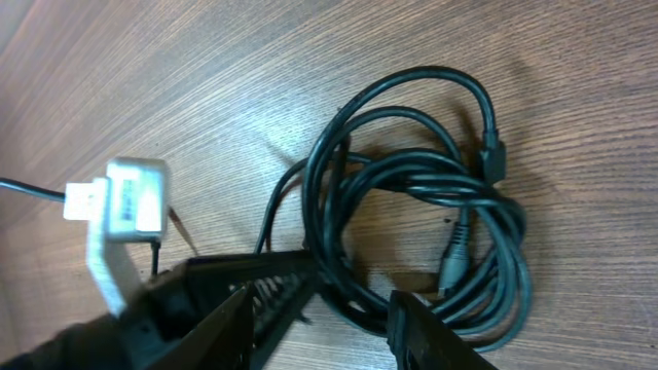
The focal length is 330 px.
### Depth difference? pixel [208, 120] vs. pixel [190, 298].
~14.2 cm

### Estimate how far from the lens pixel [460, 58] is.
~17.9 cm

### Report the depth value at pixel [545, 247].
~16.9 cm

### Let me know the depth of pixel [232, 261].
~18.3 cm

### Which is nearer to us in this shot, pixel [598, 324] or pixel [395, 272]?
pixel [598, 324]

